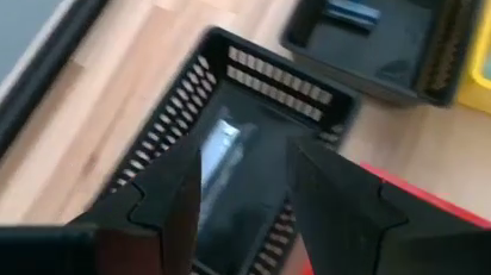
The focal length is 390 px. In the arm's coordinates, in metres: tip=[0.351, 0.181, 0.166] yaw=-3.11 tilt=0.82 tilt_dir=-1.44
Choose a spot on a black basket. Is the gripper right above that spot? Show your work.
Black basket: at (399, 61)
Spot straight below the gripper: (254, 229)
Offset right in the picture ≈ 0.121 m
Offset up in the picture ≈ 0.121 m
Picture right, in the arm's axes = (cos(yaw), sin(yaw)) = (cos(-3.11), sin(-3.11)) = (-1.000, -0.032)
Picture up, in the arm's axes = (-sin(yaw), cos(yaw)) = (0.032, -1.000)
Move = offset right * picture right + offset up * picture up = 0.121 * (-1.000, -0.032) + 0.121 * (0.032, -1.000) = (-0.117, -0.125) m
New position = tip + move = (0.351, 0.181) + (-0.117, -0.125) = (0.234, 0.056) m
Length of the move = sqrt((-0.117)^2 + (-0.125)^2) = 0.171 m
Lined up (within 0.02 m)? 0.171 >= 0.02, so no
